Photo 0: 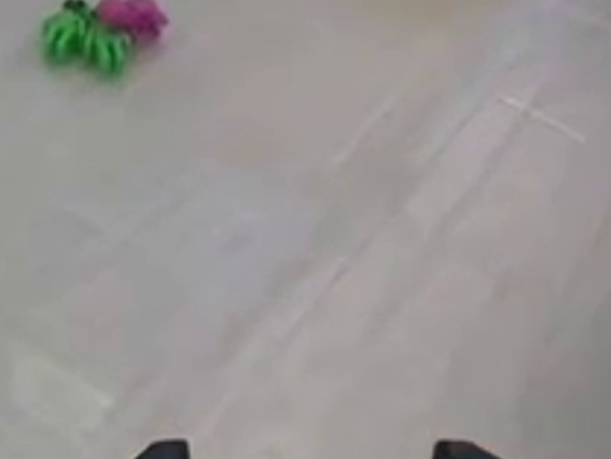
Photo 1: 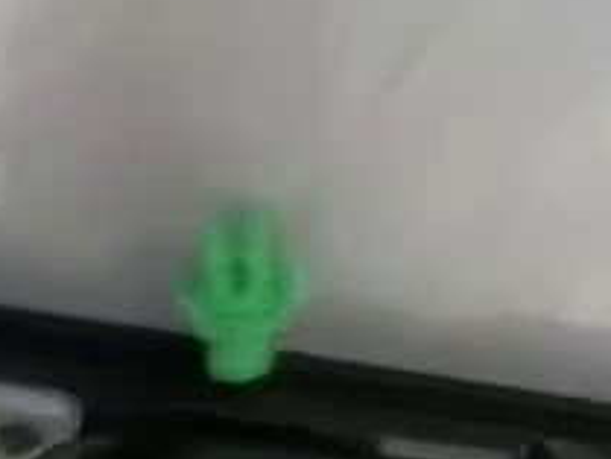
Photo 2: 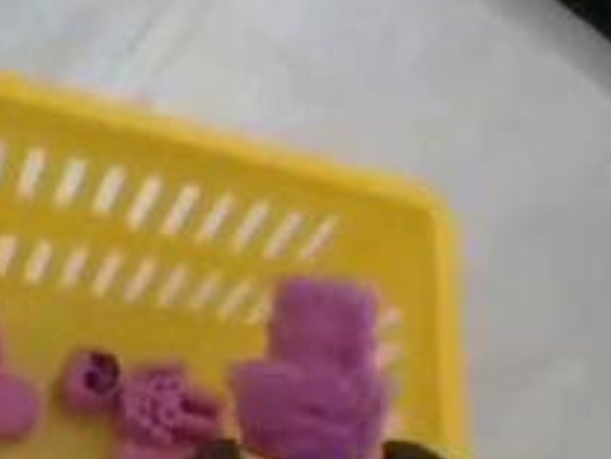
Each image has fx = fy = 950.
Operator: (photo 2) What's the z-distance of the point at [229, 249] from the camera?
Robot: 0.187 meters or so.
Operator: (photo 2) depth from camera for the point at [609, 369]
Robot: The depth is 0.263 meters.
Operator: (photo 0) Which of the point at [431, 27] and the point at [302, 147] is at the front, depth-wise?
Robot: The point at [302, 147] is in front.
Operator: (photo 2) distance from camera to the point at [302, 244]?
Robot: About 0.185 meters.
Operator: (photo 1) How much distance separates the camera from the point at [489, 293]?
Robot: Close to 0.223 meters.
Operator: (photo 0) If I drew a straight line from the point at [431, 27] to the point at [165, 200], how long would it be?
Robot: approx 0.185 meters
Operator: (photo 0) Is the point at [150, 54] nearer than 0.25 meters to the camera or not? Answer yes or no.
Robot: No
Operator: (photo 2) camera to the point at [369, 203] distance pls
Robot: Around 0.177 meters.
